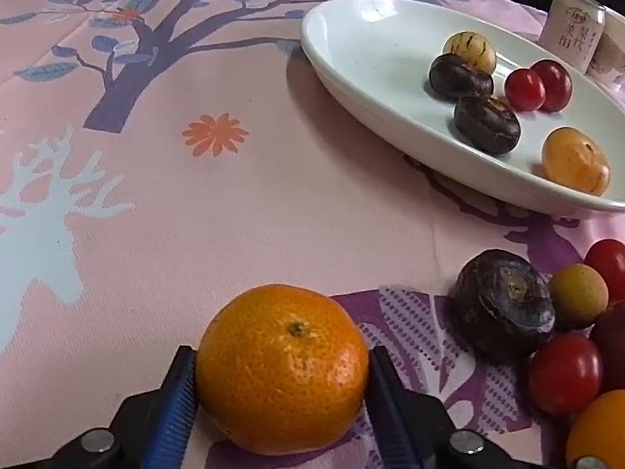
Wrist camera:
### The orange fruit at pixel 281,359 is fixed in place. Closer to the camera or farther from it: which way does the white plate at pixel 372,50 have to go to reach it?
closer

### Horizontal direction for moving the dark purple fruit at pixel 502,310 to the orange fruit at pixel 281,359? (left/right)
left

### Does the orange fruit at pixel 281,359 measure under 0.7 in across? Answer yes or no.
no

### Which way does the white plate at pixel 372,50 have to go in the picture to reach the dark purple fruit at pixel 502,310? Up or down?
down

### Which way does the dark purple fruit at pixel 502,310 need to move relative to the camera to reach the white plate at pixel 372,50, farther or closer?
farther

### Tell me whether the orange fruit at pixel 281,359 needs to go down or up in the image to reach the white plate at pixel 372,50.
up

